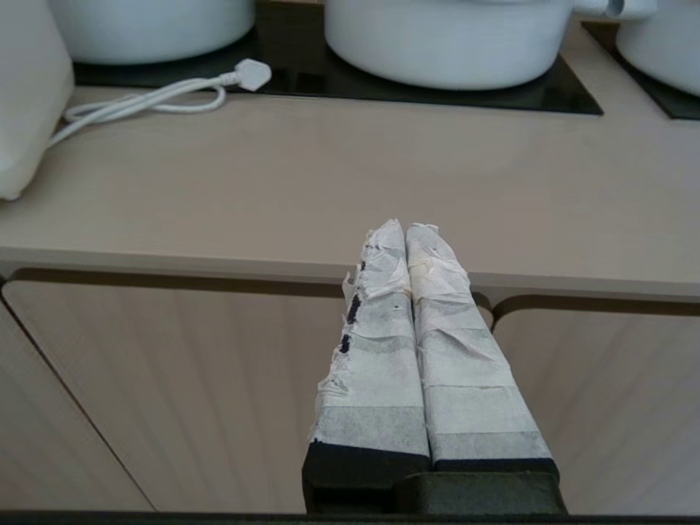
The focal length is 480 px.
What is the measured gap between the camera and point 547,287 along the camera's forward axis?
0.365 m

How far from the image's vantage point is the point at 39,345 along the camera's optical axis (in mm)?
453

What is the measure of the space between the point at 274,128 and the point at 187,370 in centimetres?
25.8

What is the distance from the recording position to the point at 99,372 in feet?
1.575

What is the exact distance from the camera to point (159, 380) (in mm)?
482

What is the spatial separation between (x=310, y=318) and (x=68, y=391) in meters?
0.299

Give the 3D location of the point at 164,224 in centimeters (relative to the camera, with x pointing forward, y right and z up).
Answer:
(39.0, -14.8, 3.1)

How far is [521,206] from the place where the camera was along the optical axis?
0.421 metres

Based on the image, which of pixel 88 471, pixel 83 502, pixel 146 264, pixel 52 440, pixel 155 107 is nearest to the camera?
pixel 146 264

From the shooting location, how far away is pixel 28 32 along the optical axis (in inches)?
16.45

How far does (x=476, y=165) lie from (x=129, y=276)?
0.328 metres

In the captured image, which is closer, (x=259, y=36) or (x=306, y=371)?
(x=306, y=371)

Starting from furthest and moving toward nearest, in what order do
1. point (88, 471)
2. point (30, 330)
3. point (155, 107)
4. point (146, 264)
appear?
point (88, 471)
point (155, 107)
point (30, 330)
point (146, 264)

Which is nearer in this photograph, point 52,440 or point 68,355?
point 68,355

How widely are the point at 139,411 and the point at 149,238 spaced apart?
247 mm

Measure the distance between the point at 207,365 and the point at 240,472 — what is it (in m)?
0.248

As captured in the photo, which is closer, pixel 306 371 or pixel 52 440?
pixel 306 371

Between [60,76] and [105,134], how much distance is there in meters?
0.064

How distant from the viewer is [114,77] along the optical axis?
1.875 ft

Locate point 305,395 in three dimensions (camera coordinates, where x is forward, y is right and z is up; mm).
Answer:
(485, -44, -135)

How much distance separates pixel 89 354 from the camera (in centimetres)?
45.7

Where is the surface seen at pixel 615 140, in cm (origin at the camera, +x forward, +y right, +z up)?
(50.9, 28.8, 13.2)

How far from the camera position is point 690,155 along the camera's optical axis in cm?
49.0
